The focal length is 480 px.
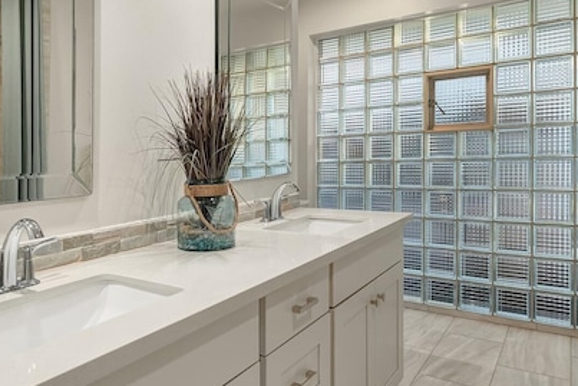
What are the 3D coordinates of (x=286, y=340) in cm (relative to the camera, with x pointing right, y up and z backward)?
(-1, -36, -119)

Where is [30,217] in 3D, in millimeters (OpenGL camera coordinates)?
(-679, -64, -1179)

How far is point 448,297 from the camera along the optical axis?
3395mm

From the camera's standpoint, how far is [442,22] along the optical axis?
10.7 feet

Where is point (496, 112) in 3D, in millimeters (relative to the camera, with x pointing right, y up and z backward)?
(1254, 493, -3142)

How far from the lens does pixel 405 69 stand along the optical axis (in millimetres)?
3386

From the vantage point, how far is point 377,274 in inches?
73.2

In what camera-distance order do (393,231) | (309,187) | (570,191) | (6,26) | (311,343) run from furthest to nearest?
(309,187)
(570,191)
(393,231)
(311,343)
(6,26)

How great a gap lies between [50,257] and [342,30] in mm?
2866

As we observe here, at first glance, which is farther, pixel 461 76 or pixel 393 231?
pixel 461 76

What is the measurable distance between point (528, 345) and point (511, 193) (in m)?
0.89

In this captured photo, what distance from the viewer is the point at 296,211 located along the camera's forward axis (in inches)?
98.7

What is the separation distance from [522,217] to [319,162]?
139cm

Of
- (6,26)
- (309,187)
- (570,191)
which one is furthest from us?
(309,187)

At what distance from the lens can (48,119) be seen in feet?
4.01

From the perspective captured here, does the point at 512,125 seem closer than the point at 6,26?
No

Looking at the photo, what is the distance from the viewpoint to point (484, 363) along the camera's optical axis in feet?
8.65

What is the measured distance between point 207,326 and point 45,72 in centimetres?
82

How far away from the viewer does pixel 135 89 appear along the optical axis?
1.52 meters

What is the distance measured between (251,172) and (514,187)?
178cm

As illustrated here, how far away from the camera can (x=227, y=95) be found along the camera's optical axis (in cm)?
159

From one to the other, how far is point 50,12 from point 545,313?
10.3 feet
